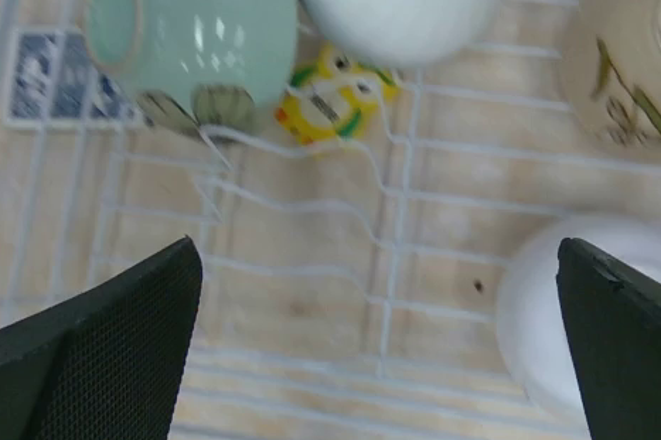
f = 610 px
Please state how far the yellow toy @ (336, 96) has to travel left/right, up/down and forward/back, in directions relative to the camera, to get to the blue patterned tile @ (67, 78).
=> Left 6.5 inches / up 0.5 inches / forward 0.7 inches.
Compared to the yellow toy, does the pale-green bowl @ (196, 12) lie to the left or the right in this wrist-camera image?
=> Left.
Horizontally in the photo, is the path from the pale-green bowl @ (196, 12) to the rack @ (394, 191) to the right or to the left?
=> Right.
To land on the blue patterned tile, should the rack @ (394, 191) move up or down on screen?
=> Up.
